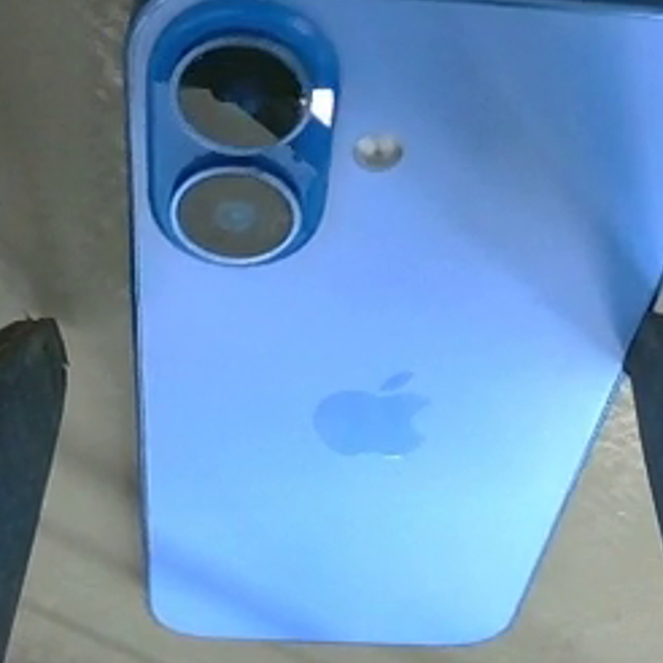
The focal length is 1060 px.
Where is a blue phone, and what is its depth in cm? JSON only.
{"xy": [421, 176], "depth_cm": 12.8}
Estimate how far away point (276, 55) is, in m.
0.113
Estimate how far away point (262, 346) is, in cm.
14.8
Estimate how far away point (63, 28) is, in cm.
12.1
